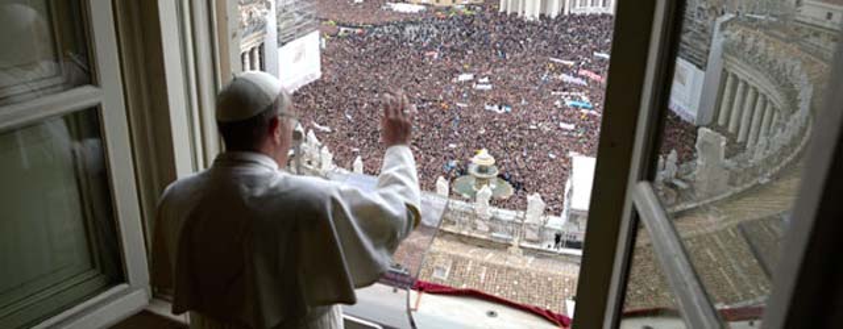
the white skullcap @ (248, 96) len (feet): 0.6
